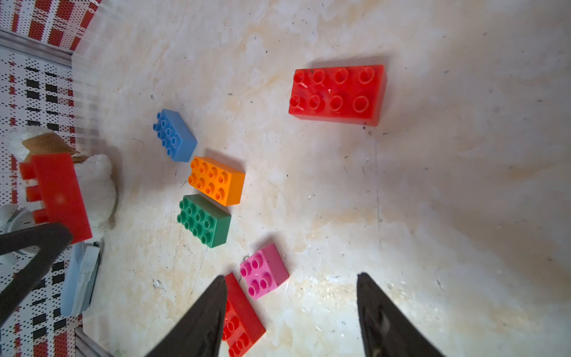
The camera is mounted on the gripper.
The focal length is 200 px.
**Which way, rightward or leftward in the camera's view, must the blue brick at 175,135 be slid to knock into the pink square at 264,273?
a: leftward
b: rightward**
b

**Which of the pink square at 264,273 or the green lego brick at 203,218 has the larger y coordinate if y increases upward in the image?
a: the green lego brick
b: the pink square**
a

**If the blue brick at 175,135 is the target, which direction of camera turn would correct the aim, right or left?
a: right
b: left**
b

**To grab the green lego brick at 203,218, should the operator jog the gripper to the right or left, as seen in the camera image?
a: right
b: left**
b

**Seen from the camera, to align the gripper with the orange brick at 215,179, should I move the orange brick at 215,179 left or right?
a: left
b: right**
b

